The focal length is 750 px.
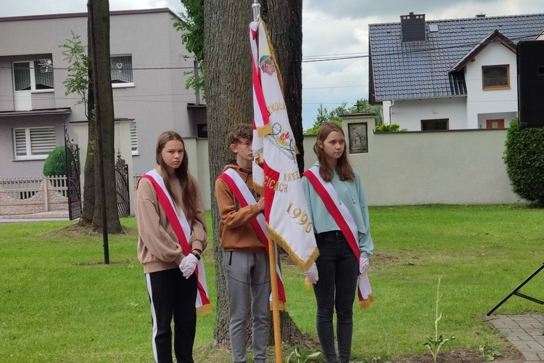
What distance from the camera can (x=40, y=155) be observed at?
119 feet

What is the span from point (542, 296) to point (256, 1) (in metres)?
5.45

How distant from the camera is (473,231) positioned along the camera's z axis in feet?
54.6

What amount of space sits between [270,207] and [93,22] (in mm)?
9079

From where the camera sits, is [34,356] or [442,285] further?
[442,285]

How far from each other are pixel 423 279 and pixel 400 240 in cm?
467

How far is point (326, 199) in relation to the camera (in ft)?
17.8

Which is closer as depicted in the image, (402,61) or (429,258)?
(429,258)

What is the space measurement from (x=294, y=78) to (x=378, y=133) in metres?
12.9

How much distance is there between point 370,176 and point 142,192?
19.5 m

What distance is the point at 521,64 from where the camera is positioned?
683 cm

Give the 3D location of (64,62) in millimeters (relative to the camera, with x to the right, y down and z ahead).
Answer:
(-9659, -5566, 35156)

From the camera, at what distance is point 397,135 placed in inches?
955

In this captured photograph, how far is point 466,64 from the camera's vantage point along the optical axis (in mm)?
37125

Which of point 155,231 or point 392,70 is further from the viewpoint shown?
point 392,70

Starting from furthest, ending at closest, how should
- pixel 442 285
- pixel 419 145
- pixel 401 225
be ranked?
1. pixel 419 145
2. pixel 401 225
3. pixel 442 285

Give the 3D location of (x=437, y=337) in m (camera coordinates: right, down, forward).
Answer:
(1.46, 1.37, 6.64)

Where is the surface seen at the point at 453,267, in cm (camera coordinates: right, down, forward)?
(279, 132, 1158)

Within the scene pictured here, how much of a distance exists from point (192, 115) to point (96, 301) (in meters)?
28.0

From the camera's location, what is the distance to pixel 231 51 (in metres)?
6.11

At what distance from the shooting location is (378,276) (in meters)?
11.0

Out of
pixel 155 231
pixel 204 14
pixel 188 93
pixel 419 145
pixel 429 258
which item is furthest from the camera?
pixel 188 93

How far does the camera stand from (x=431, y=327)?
7457 millimetres
